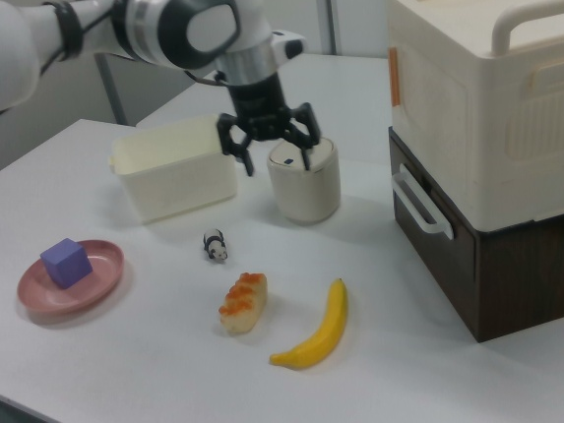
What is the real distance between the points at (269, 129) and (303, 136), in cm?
5.9
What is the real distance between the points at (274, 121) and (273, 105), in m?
0.04
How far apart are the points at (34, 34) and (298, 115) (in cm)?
37.3
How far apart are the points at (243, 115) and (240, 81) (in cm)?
5.9
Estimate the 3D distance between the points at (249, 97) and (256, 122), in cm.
6.0
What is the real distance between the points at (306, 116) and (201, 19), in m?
0.22
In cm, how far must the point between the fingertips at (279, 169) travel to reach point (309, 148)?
6.9
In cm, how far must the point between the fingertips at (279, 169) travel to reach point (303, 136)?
7.0
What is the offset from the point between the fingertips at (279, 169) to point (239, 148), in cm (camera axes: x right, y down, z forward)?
-5.7, -3.1, -3.1
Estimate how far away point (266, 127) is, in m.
0.86
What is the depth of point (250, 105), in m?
0.81
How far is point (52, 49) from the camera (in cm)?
67.6
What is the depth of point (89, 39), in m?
0.71
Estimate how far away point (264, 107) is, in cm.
81.8
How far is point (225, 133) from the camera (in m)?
0.88
